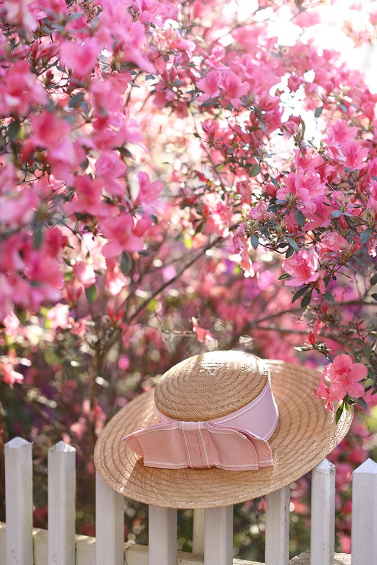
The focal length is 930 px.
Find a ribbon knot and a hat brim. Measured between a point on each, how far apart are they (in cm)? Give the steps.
Ribbon knot: pixel (211, 439), depth ~ 141.9 cm
Hat brim: pixel (220, 484), depth ~ 140.3 cm
Difference in the image plane ~ 6.7 cm
Depth difference = 141.9 - 140.3 = 1.6 cm
Total distance = sqrt(difference in the image plane**2 + depth difference**2) = sqrt(6.7**2 + 1.6**2) = 6.9 cm
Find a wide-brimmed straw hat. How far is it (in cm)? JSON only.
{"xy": [218, 432], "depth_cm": 140.3}
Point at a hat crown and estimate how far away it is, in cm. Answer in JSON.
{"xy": [211, 385], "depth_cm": 146.6}
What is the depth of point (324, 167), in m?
1.47
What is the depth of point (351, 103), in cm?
172.3
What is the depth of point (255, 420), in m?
1.45
